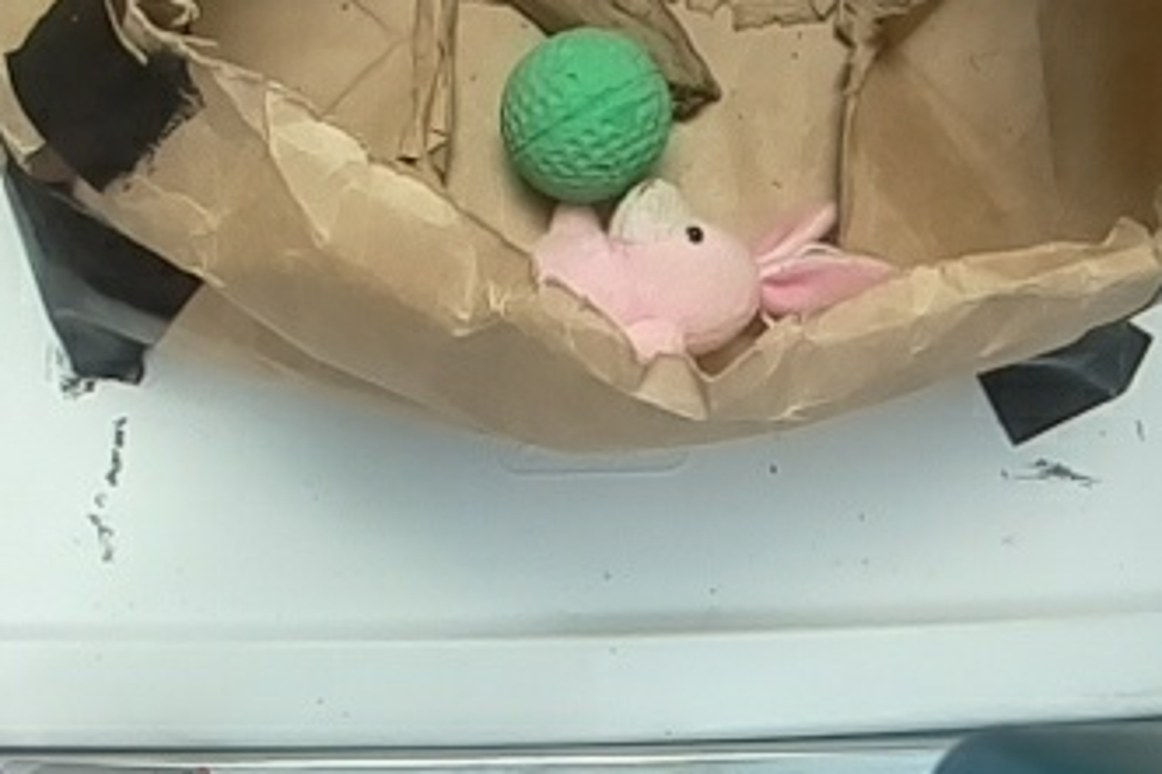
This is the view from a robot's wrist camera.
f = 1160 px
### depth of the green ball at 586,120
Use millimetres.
It's roughly 252 mm from the lens.

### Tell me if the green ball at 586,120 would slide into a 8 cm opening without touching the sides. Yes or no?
Yes.

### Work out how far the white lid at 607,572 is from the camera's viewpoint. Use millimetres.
Looks like 278 mm.

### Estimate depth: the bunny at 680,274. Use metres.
Looks like 0.254 m.

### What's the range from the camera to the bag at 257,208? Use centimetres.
Looks like 17.4 cm.

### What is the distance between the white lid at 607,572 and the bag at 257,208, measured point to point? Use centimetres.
Looks like 14.1 cm.

